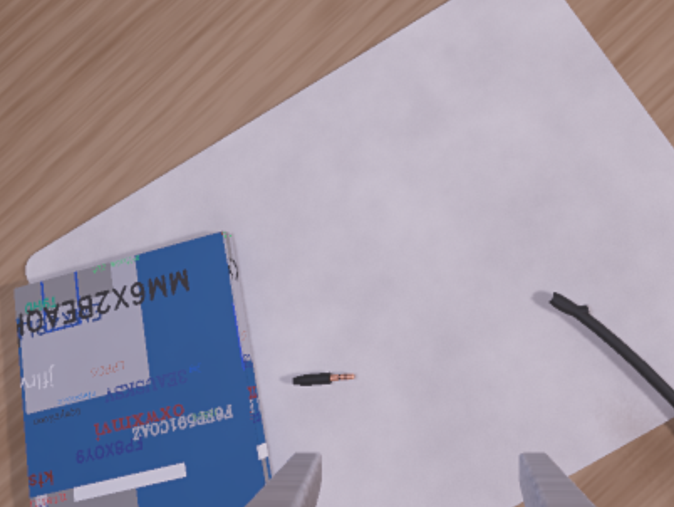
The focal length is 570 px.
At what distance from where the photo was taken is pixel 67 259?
0.40m

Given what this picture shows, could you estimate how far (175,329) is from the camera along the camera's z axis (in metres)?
0.36

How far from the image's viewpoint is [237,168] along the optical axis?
0.37 metres

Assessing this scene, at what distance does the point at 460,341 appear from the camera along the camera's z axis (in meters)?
0.32

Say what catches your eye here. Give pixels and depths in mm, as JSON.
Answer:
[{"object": "plug", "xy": [319, 378], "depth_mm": 330}, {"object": "book", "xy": [134, 427], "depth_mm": 355}]

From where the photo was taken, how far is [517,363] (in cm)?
30.6

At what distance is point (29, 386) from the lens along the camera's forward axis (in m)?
0.38

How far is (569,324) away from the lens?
30.0 cm

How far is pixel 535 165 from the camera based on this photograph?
0.32 m

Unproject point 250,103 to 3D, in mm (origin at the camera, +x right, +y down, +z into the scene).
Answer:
(-55, -98, 380)

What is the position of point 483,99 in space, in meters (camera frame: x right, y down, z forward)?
(0.089, -0.093, 0.333)
